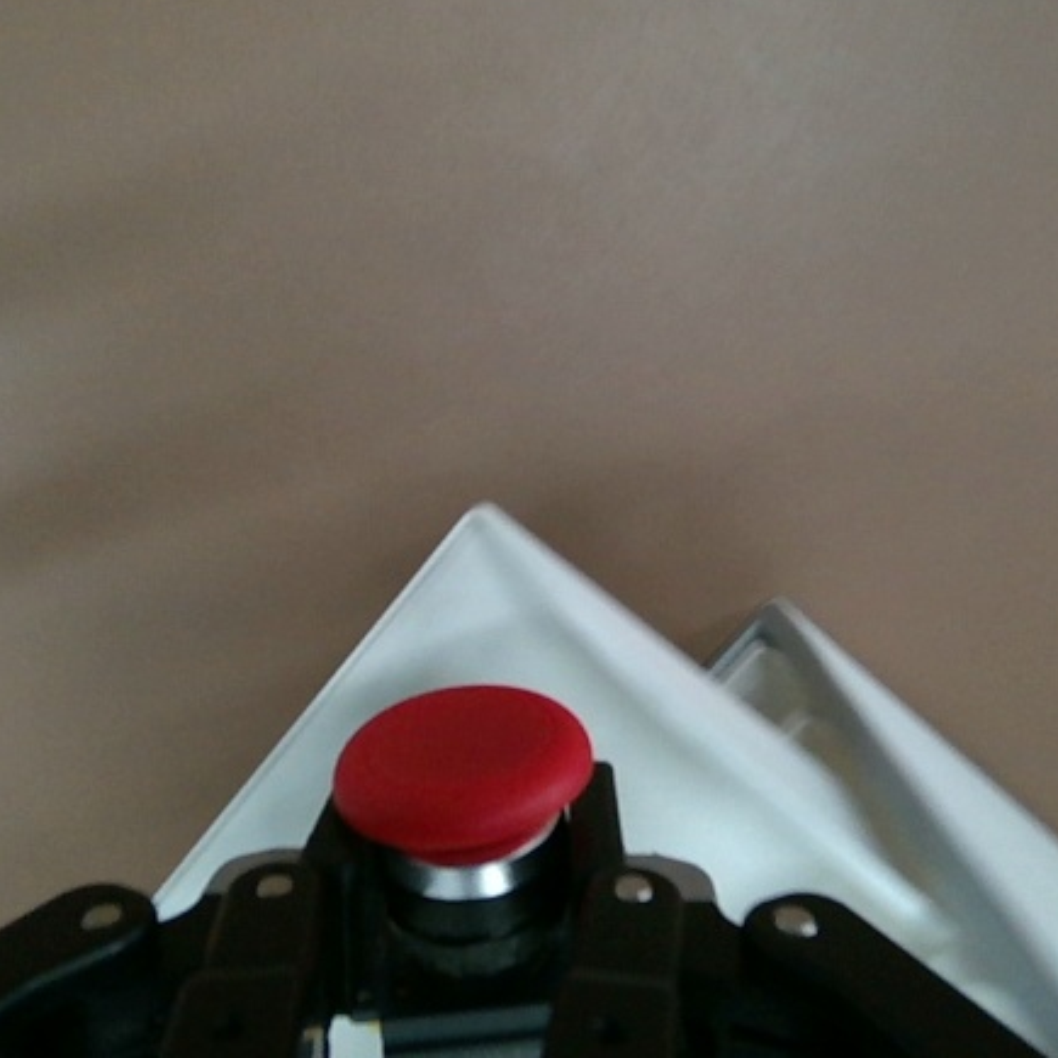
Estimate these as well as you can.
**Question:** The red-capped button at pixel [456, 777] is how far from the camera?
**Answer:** 0.137 m

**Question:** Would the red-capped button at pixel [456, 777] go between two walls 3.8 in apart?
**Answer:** yes

